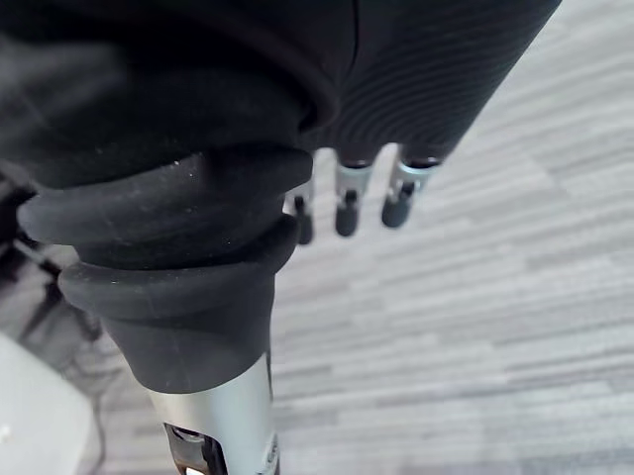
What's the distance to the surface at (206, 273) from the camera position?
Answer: 6 cm
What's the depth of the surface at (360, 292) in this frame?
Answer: 76 cm
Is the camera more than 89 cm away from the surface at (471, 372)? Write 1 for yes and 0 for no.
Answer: 0
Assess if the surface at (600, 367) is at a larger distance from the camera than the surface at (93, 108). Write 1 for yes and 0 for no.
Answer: 1
